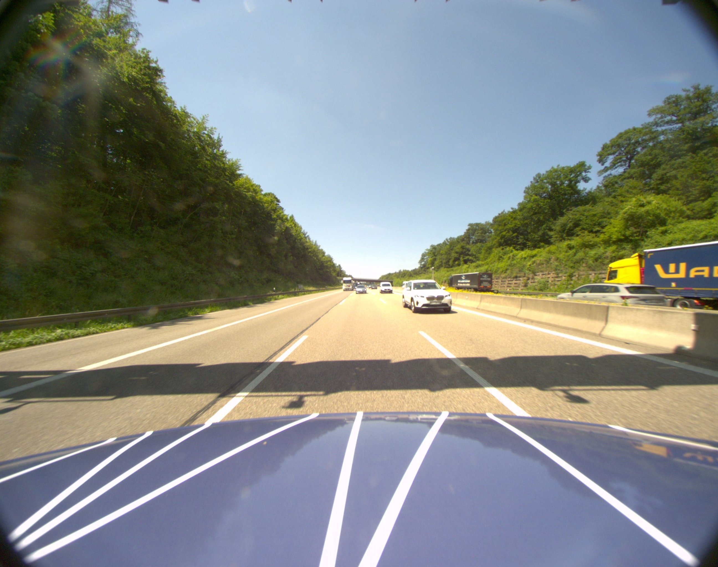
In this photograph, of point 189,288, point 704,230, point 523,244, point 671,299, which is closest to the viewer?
point 671,299

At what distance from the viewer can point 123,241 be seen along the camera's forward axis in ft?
70.0

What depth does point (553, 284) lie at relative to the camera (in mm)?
39132

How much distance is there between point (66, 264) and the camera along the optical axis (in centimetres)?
1332

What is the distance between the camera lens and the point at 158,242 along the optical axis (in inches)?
863

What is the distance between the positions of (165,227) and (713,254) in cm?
4455

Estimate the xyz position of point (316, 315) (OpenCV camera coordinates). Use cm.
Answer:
(-237, 157, 1363)

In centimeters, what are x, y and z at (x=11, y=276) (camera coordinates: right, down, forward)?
(-1478, -42, 1067)

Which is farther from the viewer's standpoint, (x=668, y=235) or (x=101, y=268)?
(x=668, y=235)

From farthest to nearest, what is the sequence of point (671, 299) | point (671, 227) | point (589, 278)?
1. point (589, 278)
2. point (671, 227)
3. point (671, 299)

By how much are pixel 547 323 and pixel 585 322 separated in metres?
1.34

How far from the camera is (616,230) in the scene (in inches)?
1175

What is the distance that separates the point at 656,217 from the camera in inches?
1028

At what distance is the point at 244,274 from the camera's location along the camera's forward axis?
35.5m

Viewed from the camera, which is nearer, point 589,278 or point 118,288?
point 118,288

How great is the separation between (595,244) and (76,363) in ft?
157

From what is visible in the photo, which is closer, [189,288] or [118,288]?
[118,288]

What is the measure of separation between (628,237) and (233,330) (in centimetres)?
4177

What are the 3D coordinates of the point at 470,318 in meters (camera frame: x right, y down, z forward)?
(4.86, 1.41, 11.15)

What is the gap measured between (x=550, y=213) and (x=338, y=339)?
3496 inches

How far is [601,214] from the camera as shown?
52848 millimetres

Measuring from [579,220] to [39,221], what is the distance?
259ft

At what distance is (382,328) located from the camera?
9229 millimetres
